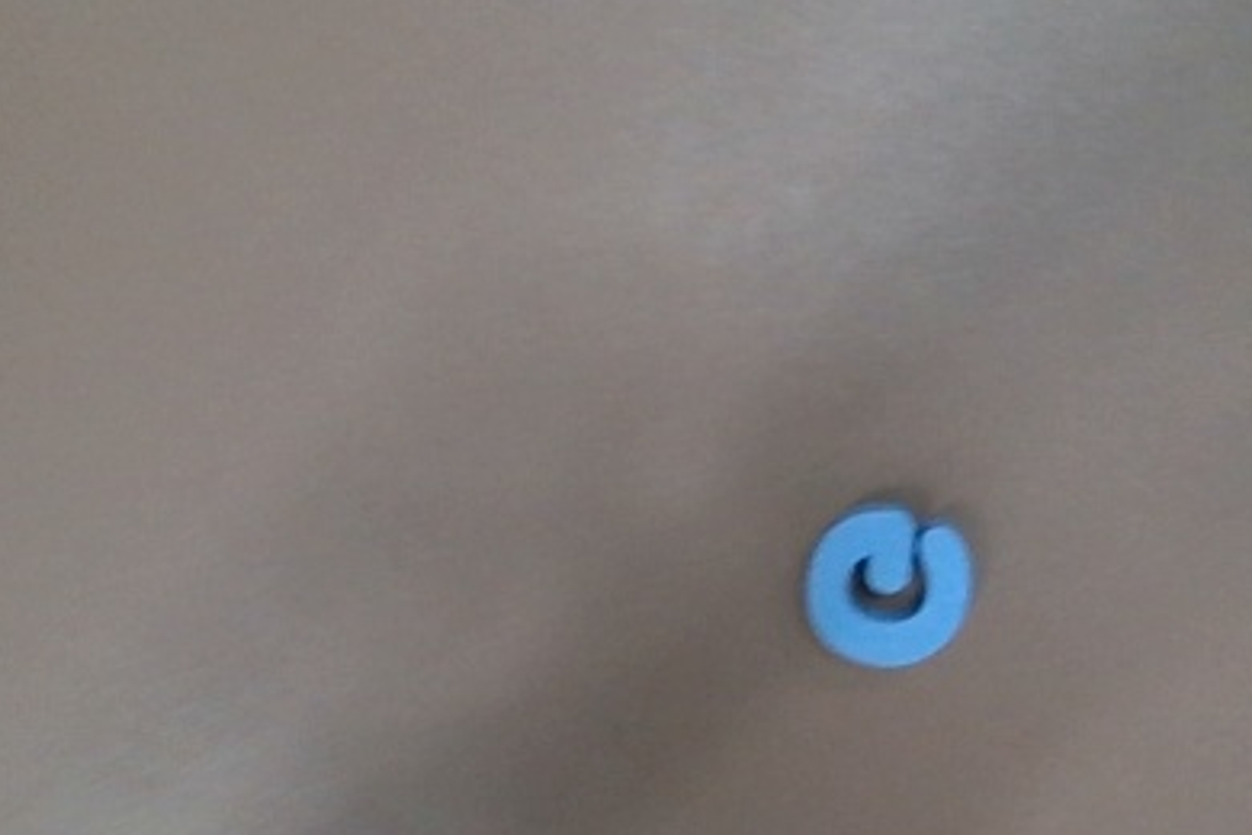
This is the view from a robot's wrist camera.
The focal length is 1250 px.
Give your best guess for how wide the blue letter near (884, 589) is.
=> 3.3 cm
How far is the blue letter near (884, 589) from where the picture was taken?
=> 24.6 cm
